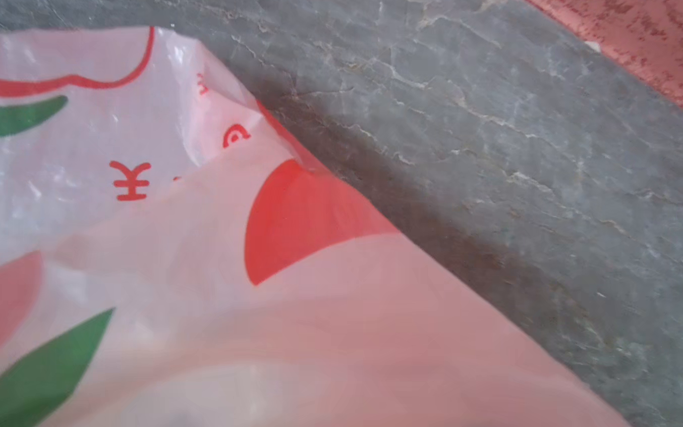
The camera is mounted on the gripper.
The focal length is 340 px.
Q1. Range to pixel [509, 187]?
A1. around 26.5 cm

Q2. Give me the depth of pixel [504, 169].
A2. around 26.8 cm

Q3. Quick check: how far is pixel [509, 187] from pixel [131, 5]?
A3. around 28.9 cm

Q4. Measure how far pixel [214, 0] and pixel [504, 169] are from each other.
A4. around 24.0 cm

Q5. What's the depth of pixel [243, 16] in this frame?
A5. around 25.0 cm

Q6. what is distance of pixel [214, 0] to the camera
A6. around 24.7 cm

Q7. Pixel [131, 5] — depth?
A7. around 22.8 cm

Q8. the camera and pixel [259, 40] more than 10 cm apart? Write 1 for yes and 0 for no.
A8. 1

